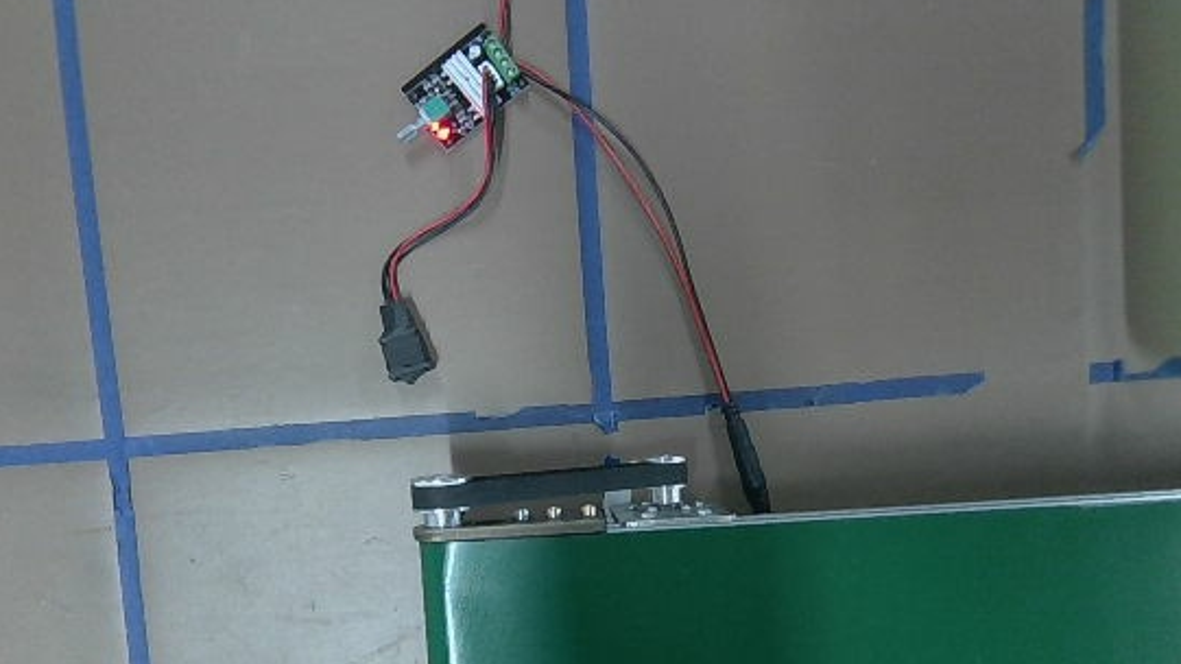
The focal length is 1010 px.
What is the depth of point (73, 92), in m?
0.48
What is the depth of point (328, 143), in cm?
48.2
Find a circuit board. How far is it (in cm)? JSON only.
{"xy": [444, 90], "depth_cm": 47.5}
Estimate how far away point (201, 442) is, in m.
0.49
